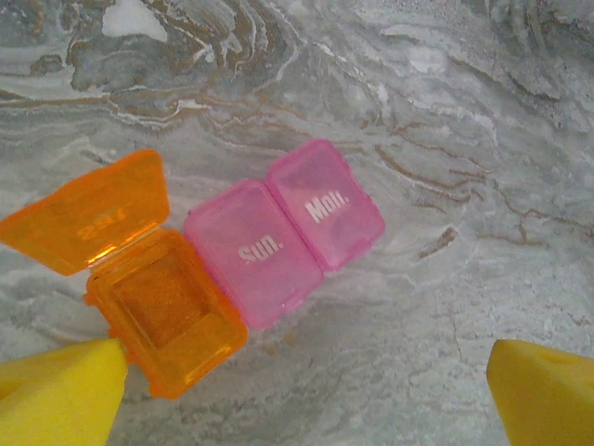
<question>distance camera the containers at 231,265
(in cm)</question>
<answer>Approximately 10.3 centimetres.</answer>
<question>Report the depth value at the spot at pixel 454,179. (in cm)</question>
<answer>Approximately 16.9 centimetres.</answer>
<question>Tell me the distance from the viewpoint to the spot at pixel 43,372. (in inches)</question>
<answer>Approximately 2.7 inches.</answer>
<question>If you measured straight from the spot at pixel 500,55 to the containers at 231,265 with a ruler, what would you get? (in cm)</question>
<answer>Approximately 19.5 centimetres.</answer>
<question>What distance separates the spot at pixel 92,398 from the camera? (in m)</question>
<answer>Approximately 0.076 metres.</answer>
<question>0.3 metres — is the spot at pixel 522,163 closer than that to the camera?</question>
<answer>Yes.</answer>
